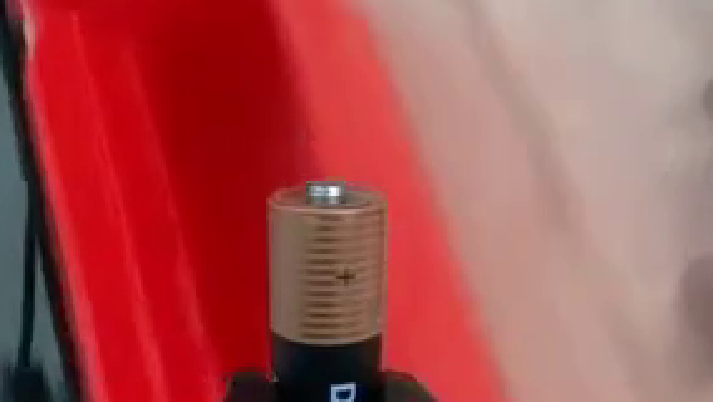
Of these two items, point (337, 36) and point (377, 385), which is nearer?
point (377, 385)

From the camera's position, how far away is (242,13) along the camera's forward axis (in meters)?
0.319

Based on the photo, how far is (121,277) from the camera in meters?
0.263

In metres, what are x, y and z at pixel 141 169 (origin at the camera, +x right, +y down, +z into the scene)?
(-0.081, -0.012, 0.299)

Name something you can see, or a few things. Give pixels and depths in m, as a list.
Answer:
- battery [322,358]: 0.095 m

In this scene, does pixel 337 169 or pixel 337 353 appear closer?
pixel 337 353

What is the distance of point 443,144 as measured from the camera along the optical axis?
308mm

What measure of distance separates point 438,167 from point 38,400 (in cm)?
19.9

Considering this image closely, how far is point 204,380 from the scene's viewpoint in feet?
0.893

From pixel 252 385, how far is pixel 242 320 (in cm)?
20.9

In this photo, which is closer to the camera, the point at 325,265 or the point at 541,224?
the point at 325,265

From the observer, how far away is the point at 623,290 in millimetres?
269

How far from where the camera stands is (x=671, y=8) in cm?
28.1

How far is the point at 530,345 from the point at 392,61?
12.1cm

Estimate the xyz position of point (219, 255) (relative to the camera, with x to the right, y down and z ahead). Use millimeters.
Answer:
(-54, 21, 315)

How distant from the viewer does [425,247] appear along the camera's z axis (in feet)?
0.896

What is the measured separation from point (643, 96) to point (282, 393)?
0.710 ft

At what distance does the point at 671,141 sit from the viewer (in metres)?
0.272
